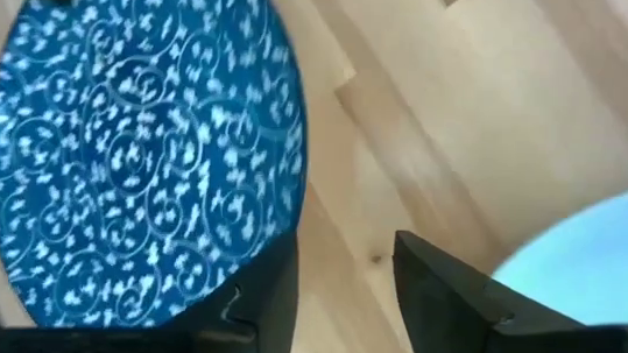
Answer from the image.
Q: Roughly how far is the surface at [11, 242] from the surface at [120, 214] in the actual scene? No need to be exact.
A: 7 cm
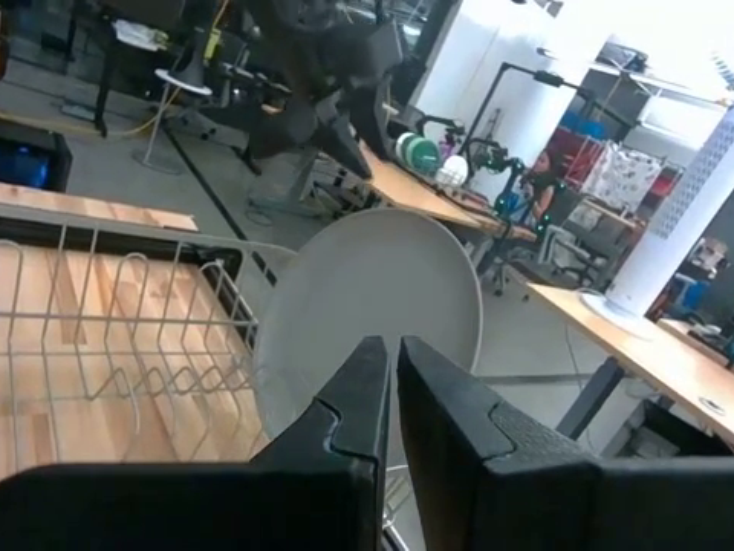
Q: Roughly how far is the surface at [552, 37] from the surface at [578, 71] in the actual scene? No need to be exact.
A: 44 cm
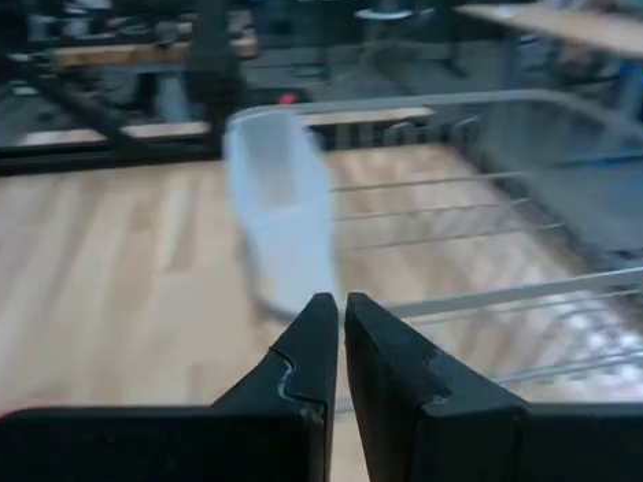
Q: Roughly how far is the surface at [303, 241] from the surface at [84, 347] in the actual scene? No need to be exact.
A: 22 cm
